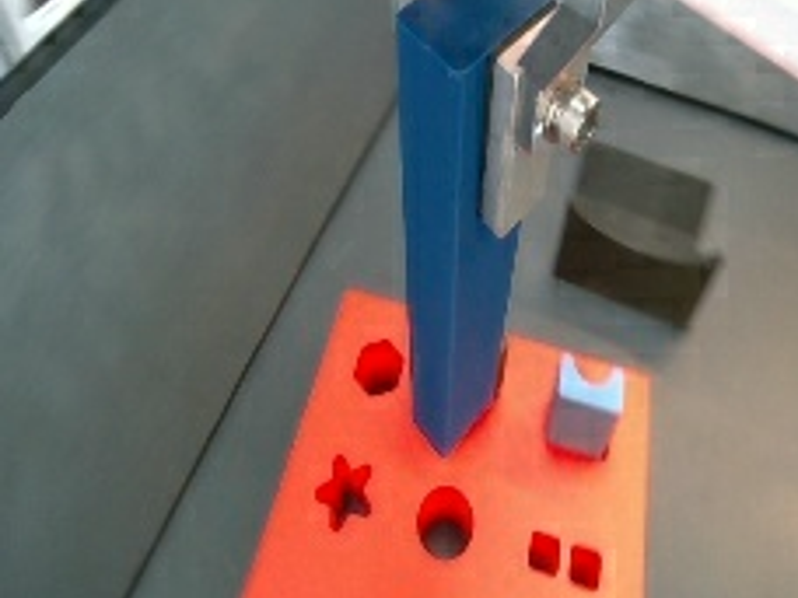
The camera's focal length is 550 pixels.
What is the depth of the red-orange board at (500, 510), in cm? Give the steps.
Actual size ≈ 23.6 cm
Endpoints: (275, 505), (646, 514)
Size in pixels = sqrt((646 - 275)^2 + (514 - 505)^2) = 371 px
Distance = focal length * actual size / size in pixels = 550 * 23.6 / 371 = 35.0 cm
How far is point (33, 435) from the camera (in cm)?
34.0
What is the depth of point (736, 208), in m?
0.53
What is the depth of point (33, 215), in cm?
35.3
